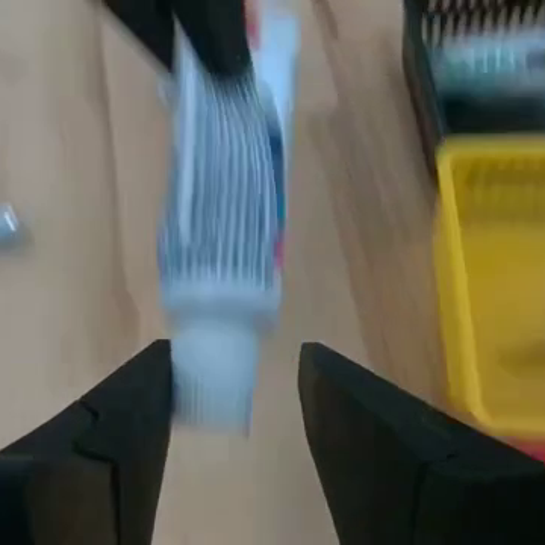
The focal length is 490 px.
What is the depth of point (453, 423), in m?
0.069
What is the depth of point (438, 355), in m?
0.222
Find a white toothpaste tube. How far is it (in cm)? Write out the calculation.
Position in the image: (223, 226)
Edge pixels: (208, 427), (233, 80)
Size in the image = √((233 - 208)² + (427 - 80)²) = 348 px
True size ≈ 7.1 cm
Depth = focal length · true size / size in the image = 490 · 7.1 / 348 = 10.0 cm
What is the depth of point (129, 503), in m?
0.066
